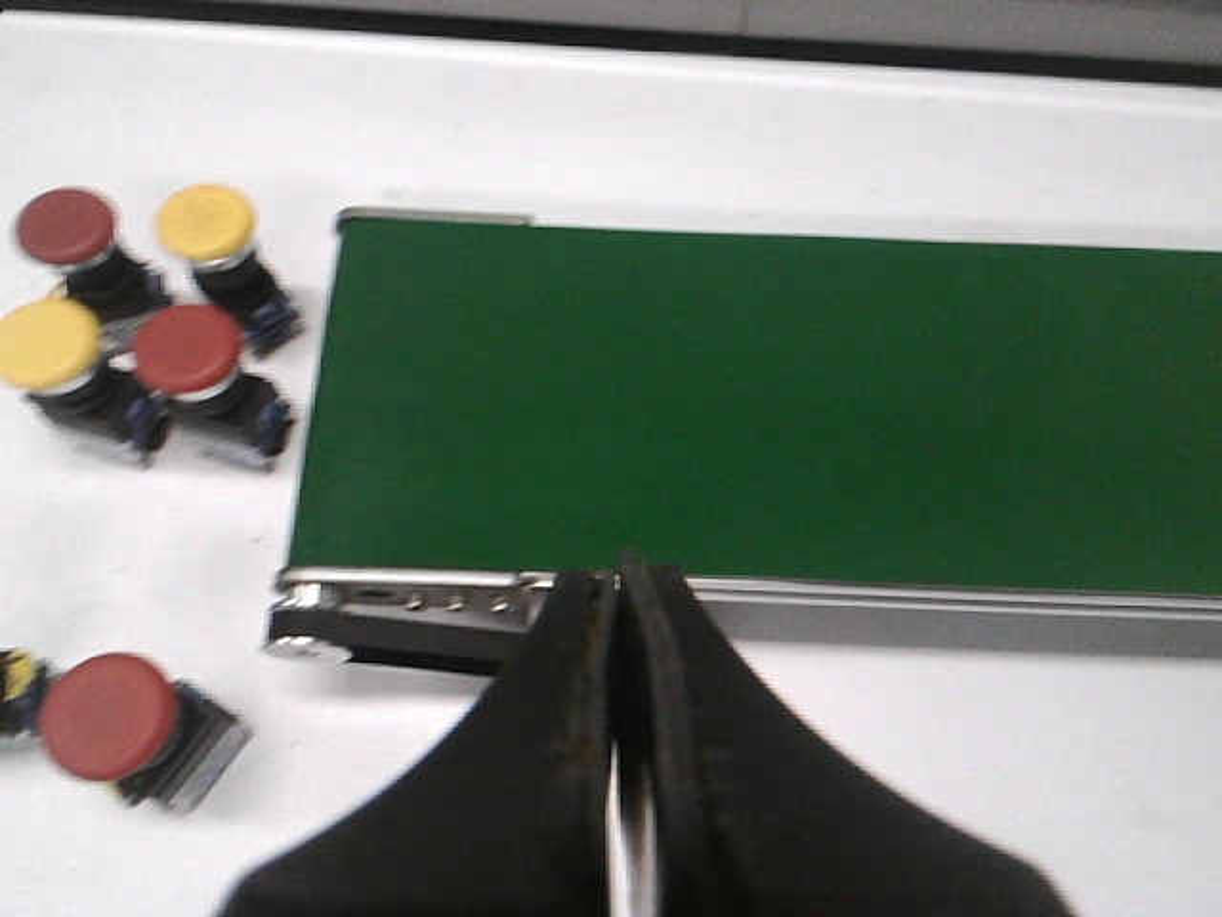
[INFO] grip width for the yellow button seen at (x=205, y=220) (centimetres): 3.6
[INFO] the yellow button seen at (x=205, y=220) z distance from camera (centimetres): 36.9
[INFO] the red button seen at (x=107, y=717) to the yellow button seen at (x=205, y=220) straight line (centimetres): 18.7
